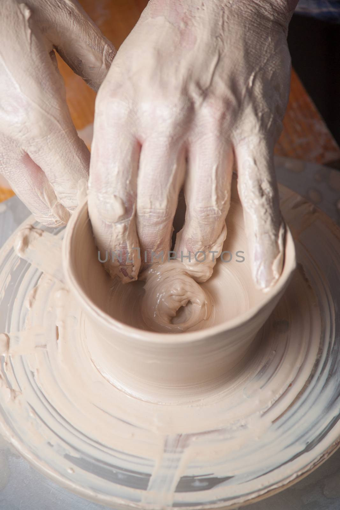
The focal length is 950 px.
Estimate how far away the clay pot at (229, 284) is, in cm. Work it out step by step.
Endpoints: (63, 268), (295, 268)
Physical size ≈ 10.9 cm
Size in pixels = 295 - 63 = 232 px
Depth = focal length × physical size / size in pixels = 950 × 10.9 / 232 = 44.6 cm
